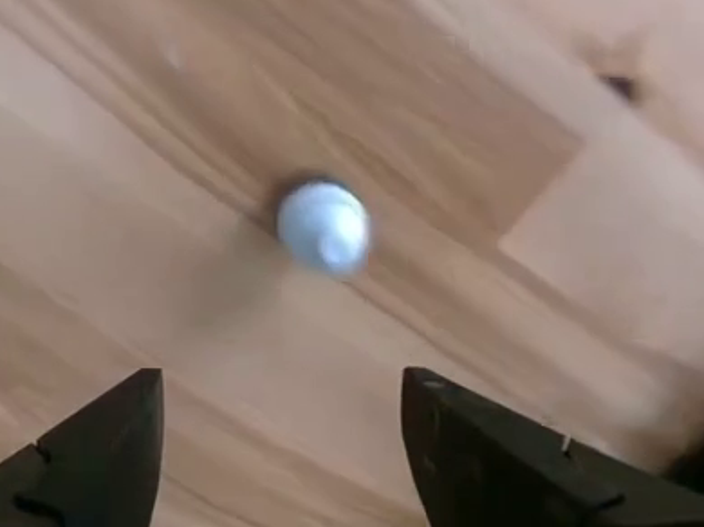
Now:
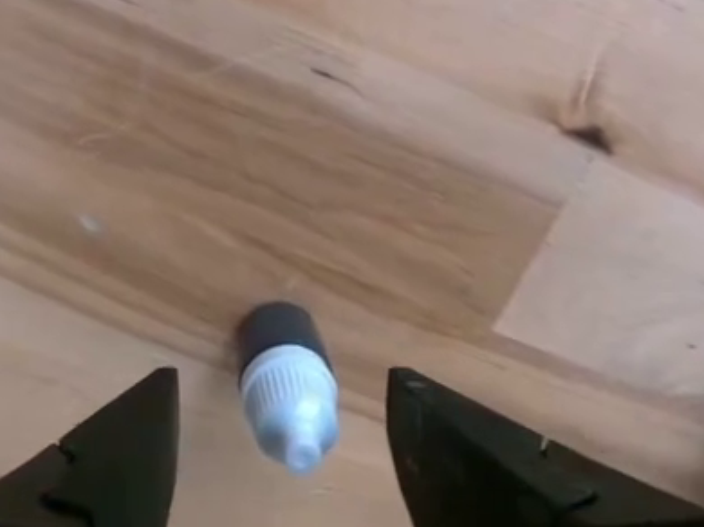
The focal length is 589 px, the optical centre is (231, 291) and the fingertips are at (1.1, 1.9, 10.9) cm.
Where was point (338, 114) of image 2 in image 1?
[410, 8]
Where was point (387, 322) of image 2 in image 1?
[409, 214]
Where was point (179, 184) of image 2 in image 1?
[258, 38]
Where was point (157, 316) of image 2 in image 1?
[207, 158]
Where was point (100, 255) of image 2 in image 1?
[172, 86]
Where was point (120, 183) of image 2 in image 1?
[207, 23]
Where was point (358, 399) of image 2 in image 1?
[367, 282]
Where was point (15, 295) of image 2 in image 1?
[87, 106]
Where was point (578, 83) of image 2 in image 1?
[624, 36]
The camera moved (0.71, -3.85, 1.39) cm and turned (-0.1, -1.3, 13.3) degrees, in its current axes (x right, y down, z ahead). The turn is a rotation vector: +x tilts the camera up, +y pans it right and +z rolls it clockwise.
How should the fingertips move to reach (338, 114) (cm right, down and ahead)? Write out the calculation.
Match in image 1: (410, 8)
Lens distortion: small
Corrected for the turn = (410, 8) rotated by (0.1, 1.3, -13.3) degrees = (354, -30)
Parallax in y = -30 - 114 = -144 px
Pixels from centre = -30 - 291 = -321 px
Depth = (focal length * move down - pixels from centre * move ahead) / parallax = (589 * (-3.85) - (-321) * 1.39) / (-144) = (-2267.65 - (-446.19)) / (-144) = -1821.46 / (-144) = 12.6 cm
Right of the camera = (x - centre x) * depth / focal length = (338 - 231) * 12.6 / 589 = 2.3 cm
Down from the camera = (y - centre y) * depth / focal length = (114 - 291) * 12.6 / 589 = -3.8 cm
From the fingertips = (right, down, depth) - fingertips = (2.3, -3.8, 12.6) - (1.1, 1.9, 10.9) = (1.2, -5.7, 1.7) cm
Would closing now pinch that exact spot? no
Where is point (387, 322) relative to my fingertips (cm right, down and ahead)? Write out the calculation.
Match in image 1: (409, 214)
Lens distortion: small
Corrected for the turn = (409, 214) rotated by (0.1, 1.3, -13.3) degrees = (401, 172)
Parallax in y = 172 - 322 = -150 px
Pixels from centre = 172 - 291 = -119 px
Depth = (focal length * move down - pixels from centre * move ahead) / parallax = (589 * (-3.85) - (-119) * 1.39) / (-150) = (-2267.65 - (-165.41)) / (-150) = -2102.24 / (-150) = 14.0 cm
Right of the camera = (x - centre x) * depth / focal length = (387 - 231) * 14.0 / 589 = 3.7 cm
Down from the camera = (y - centre y) * depth / focal length = (322 - 291) * 14.0 / 589 = 0.7 cm
From the fingertips = (right, down, depth) - fingertips = (3.7, 0.7, 14.0) - (1.1, 1.9, 10.9) = (2.6, -1.2, 3.1) cm
Would closing now pinch that exact spot? no
